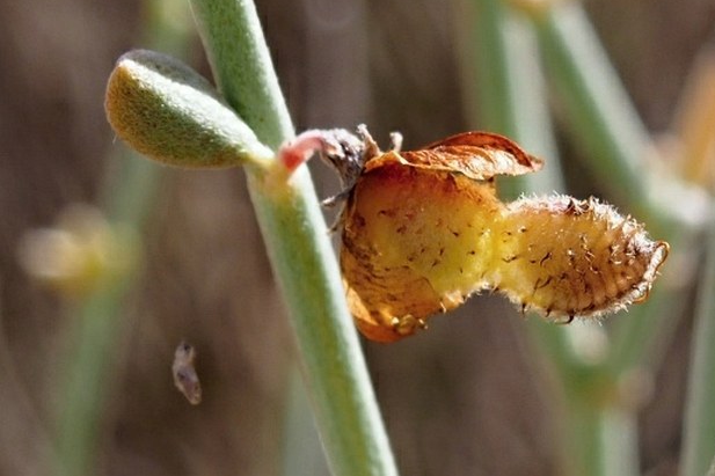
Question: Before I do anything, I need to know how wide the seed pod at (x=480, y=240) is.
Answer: 5 millimetres.

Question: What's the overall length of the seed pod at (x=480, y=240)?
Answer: 11 millimetres.

